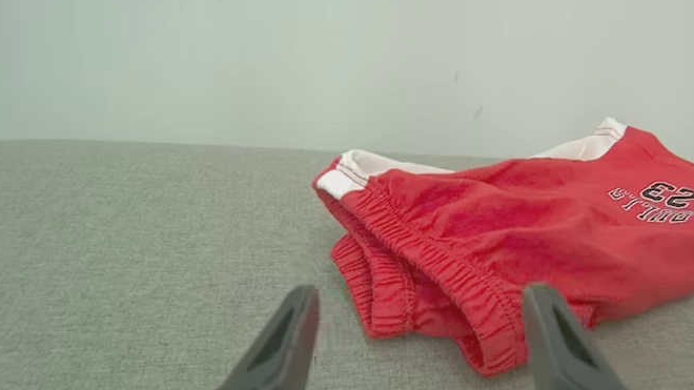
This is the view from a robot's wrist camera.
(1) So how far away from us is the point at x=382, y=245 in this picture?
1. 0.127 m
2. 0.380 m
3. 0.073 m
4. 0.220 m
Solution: 4.
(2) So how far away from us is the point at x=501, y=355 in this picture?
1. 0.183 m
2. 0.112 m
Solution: 1.
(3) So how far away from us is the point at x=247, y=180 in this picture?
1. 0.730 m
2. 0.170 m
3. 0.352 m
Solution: 3.
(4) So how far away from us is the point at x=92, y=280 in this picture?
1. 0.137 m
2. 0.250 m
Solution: 2.
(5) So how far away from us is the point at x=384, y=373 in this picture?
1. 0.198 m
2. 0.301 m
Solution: 1.
